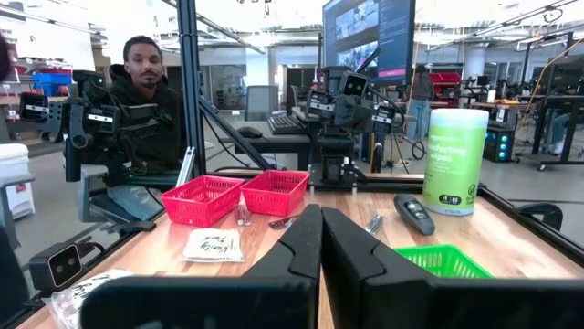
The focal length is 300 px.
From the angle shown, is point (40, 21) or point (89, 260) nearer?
point (89, 260)

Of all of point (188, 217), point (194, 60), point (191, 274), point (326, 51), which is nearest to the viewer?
point (191, 274)

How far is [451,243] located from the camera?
506 millimetres

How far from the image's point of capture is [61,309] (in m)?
0.32

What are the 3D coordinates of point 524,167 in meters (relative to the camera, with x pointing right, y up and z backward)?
(3.303, -0.022, -4.170)

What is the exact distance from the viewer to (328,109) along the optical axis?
1.892ft

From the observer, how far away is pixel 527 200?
3.00 m

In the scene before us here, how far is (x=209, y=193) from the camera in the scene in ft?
2.26

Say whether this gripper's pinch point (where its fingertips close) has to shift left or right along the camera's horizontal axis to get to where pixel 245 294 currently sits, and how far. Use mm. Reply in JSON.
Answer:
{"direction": "left", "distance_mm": 16}

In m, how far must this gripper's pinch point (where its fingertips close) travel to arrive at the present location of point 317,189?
0.66

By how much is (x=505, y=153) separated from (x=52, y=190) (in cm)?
591.4

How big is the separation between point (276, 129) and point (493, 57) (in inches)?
202.34

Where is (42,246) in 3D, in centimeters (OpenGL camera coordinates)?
(-174.4, -55.9, -204.6)

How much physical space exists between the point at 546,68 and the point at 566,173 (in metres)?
1.47

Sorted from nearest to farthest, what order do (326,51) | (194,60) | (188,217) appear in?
(188,217), (194,60), (326,51)

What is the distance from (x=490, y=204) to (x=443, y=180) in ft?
0.55

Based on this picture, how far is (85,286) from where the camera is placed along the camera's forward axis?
1.120 ft

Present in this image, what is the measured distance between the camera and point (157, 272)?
1.393 ft

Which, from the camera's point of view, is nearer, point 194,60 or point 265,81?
point 194,60

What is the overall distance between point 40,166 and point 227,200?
469.4cm

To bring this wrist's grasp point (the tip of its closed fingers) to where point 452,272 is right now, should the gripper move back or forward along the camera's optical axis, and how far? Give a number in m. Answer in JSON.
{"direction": "forward", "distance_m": 0.268}

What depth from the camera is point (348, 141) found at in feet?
2.38

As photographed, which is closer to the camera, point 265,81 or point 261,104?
point 261,104

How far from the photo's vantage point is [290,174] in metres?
0.72

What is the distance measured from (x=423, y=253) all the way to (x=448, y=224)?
0.771 feet

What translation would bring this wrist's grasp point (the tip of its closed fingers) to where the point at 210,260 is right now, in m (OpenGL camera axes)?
(-0.134, -0.124, -0.337)

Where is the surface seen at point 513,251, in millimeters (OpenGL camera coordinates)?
(359, -139, -476)
